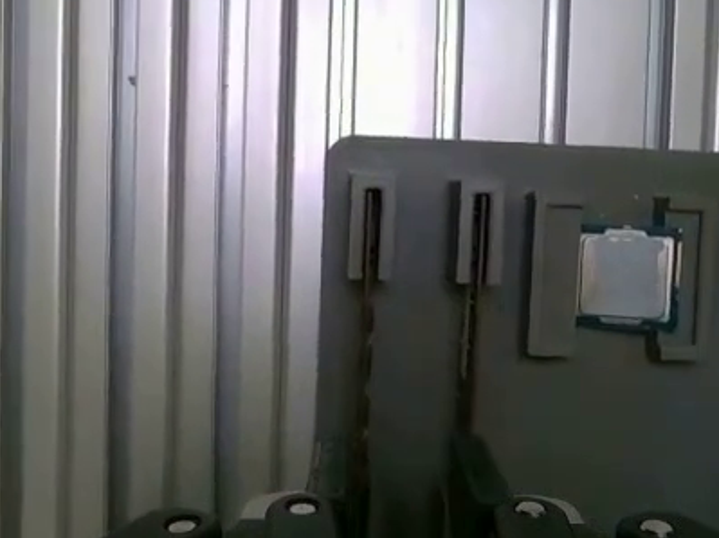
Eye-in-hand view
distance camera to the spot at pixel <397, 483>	26.3 cm
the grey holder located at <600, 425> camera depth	26.5 cm
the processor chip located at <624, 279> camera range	25.2 cm
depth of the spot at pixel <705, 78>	26.3 cm
